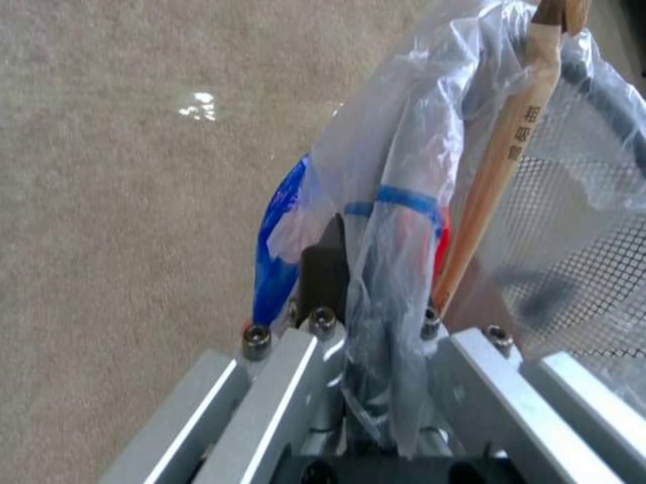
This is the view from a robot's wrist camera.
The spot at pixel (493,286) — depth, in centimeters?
20.9 cm.

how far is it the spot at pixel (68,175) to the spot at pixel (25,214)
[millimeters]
50 mm.

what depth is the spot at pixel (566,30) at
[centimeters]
10.5 cm.

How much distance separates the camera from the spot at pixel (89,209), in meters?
0.372 m.

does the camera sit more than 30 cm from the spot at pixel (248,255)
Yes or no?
Yes.

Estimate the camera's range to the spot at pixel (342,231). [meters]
0.117 m.

